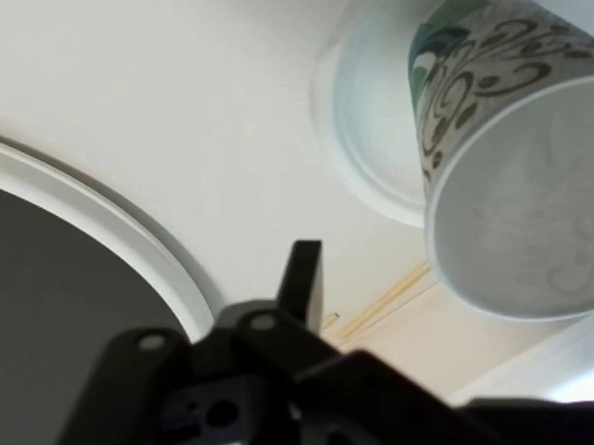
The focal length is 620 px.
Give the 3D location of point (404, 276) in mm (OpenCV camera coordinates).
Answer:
(88, 43, 493)

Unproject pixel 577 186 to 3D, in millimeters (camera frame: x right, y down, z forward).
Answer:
(83, -11, 173)

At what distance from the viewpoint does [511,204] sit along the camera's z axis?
0.176 m

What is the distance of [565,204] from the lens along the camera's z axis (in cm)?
17.7

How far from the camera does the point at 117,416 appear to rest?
94 millimetres

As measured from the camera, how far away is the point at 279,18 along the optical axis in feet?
1.169

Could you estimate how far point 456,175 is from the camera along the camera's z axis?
0.536ft

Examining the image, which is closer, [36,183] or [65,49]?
[65,49]

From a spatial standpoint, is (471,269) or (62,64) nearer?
(471,269)

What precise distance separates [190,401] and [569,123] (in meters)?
0.117

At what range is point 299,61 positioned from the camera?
0.374 meters

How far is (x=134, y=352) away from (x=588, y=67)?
0.124 metres

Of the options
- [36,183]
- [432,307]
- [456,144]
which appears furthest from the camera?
[432,307]

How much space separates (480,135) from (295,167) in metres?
0.273

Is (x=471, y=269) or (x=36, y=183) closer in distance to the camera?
(x=471, y=269)

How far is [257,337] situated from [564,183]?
10.8 cm

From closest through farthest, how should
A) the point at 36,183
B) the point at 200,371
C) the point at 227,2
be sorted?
the point at 200,371 → the point at 227,2 → the point at 36,183

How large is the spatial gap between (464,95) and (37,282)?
360 millimetres

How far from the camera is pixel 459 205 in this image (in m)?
0.171

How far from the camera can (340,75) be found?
0.244 metres

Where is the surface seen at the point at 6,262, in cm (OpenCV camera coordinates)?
(-18.9, 2.6, 43.2)

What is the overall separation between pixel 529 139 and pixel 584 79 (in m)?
0.022

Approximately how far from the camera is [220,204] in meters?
0.441
